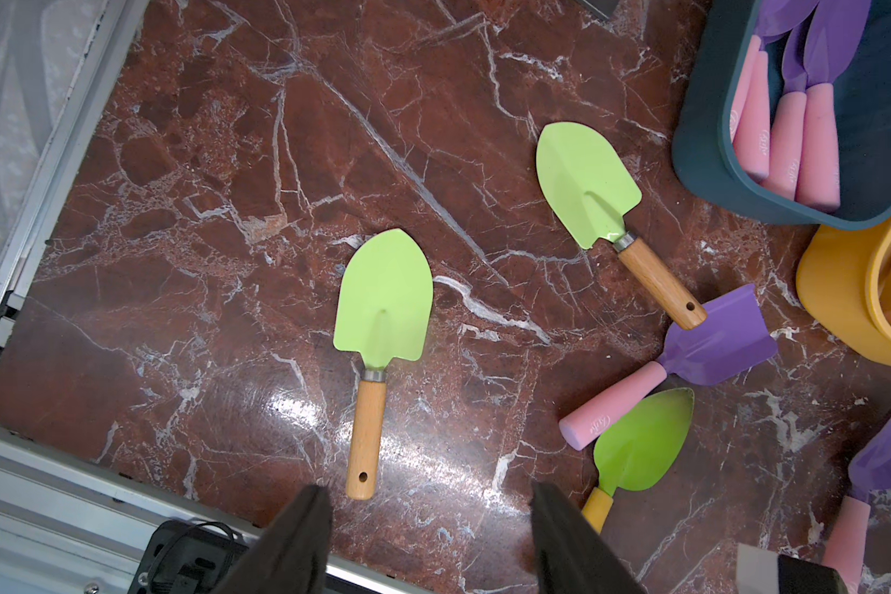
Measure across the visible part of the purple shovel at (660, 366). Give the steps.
True span ≈ 18.0 cm
Opposite edges: (581, 405), (763, 318)
Apparent span = √((763 − 581)² + (405 − 318)²) = 202 px
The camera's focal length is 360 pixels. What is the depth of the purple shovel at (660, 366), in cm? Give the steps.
Depth = focal length × true span ÷ apparent span = 360 × 18.0 ÷ 202 = 32.1 cm
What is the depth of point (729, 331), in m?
0.320
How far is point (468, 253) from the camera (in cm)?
30.1
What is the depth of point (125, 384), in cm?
27.6
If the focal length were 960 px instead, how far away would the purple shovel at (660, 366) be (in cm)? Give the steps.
Depth = focal length × true span ÷ apparent span = 960 × 18.0 ÷ 202 = 85.5 cm
